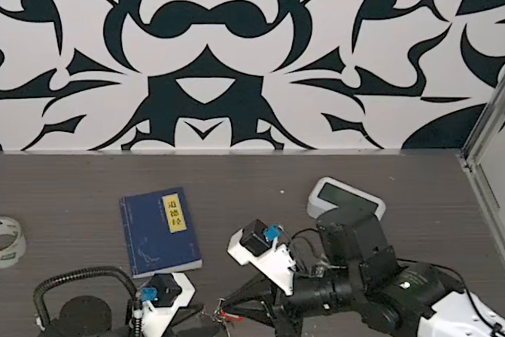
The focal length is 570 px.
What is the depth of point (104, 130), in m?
1.226
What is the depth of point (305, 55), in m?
1.097
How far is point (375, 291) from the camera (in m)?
0.597
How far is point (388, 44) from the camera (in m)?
1.074
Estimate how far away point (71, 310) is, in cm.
62.0
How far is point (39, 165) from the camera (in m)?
1.229
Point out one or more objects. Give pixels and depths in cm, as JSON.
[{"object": "black corrugated cable", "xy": [33, 308], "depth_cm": 57.6}, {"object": "blue book", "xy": [159, 222], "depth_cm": 110.7}, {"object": "white digital clock", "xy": [330, 193], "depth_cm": 112.1}]
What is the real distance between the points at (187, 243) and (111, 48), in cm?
39.3
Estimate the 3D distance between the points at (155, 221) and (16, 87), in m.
0.388
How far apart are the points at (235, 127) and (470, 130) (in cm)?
51.2
